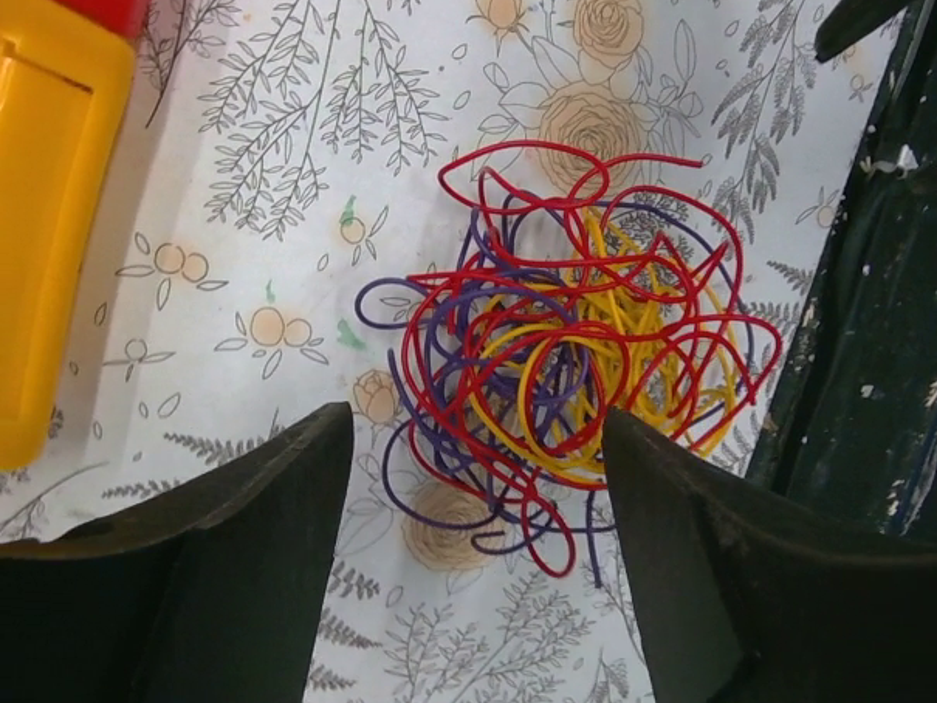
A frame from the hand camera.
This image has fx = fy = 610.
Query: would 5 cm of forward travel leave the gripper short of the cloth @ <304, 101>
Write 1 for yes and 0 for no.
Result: 1
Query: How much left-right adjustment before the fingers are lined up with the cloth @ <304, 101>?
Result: 5.7 cm left
